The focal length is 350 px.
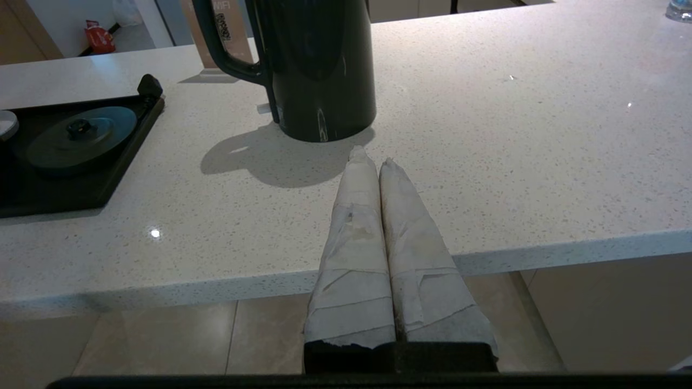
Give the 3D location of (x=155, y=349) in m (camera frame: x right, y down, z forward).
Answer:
(-0.636, 0.501, 1.124)

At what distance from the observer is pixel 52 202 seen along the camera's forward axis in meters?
0.391

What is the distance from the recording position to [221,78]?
23.91 inches

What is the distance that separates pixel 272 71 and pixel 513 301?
109.3 cm

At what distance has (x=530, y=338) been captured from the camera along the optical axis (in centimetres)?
105.7

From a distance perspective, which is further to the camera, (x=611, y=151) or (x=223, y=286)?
(x=611, y=151)

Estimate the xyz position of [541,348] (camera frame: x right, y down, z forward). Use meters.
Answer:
(0.581, 0.455, 1.035)

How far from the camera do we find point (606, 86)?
48.1 centimetres

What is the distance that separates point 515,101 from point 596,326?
67.0cm

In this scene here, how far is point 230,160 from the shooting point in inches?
17.22

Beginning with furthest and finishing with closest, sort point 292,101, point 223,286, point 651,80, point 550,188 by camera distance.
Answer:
point 651,80, point 292,101, point 550,188, point 223,286

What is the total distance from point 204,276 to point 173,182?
0.153 meters

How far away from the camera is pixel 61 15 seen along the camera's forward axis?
2543 millimetres

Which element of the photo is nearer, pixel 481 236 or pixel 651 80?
pixel 481 236

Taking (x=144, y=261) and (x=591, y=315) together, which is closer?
(x=144, y=261)

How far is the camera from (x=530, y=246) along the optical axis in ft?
1.038

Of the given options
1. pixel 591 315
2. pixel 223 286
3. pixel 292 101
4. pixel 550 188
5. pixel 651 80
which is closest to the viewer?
pixel 223 286

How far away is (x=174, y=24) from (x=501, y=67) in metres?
1.672

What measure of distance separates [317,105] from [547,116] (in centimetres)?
29.7

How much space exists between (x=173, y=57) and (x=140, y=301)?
545 mm

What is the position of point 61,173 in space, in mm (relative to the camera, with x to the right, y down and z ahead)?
(-362, -30, 429)

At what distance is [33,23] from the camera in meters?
2.161

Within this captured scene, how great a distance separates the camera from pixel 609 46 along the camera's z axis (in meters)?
0.561
